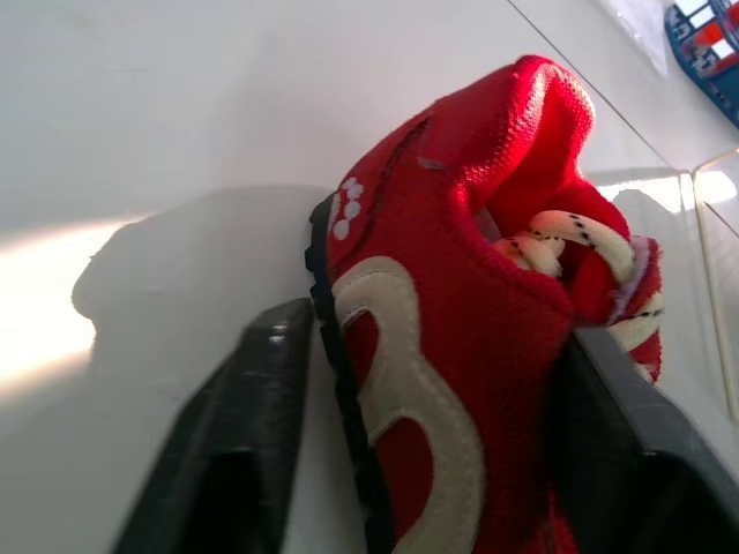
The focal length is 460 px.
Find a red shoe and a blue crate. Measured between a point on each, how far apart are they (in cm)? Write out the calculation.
Red shoe: at (450, 320), depth ~ 7.8 cm
Blue crate: at (699, 62), depth ~ 43.4 cm
Offset in the image plane ~ 36.8 cm
Depth offset = 43.4 - 7.8 = 35.6 cm
Total distance = sqrt(offset in the image plane**2 + depth offset**2) = sqrt(36.8**2 + 35.6**2) = 51.2 cm
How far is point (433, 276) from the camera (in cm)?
8.2
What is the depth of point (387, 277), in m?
0.09
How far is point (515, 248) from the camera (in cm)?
9.6
